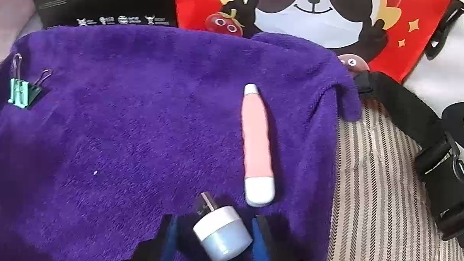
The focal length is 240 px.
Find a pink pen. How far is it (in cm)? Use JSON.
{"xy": [258, 146], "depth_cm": 13.9}
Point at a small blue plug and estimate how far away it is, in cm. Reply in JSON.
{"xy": [223, 234], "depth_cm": 10.5}
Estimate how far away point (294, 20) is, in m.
0.15
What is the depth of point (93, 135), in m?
0.16
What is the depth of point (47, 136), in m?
0.16
